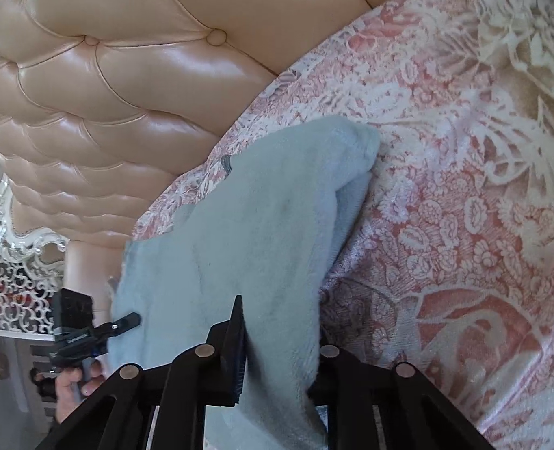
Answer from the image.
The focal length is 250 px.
> How far away from the viewer does the tufted headboard seen at x=126, y=79 sit? (in centimeters) Answer in JSON.
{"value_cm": 21}
> Determine whether pixel x=181, y=414 is positioned farther from the camera than pixel x=362, y=104. Answer in JSON.
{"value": false}
> which is nearer, pixel x=330, y=99 or pixel x=420, y=59
Answer in JSON.
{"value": "pixel x=420, y=59"}
> is pixel x=199, y=154 behind pixel x=334, y=133 depth-wise
Answer in JSON.
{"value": true}
> Is the camera more than 54 cm away from pixel x=91, y=96? Answer in JSON.
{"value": false}
> How distant is the tufted headboard seen at x=126, y=79 from pixel x=362, y=104? (in centimeters) Answer in JSON.
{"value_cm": 25}
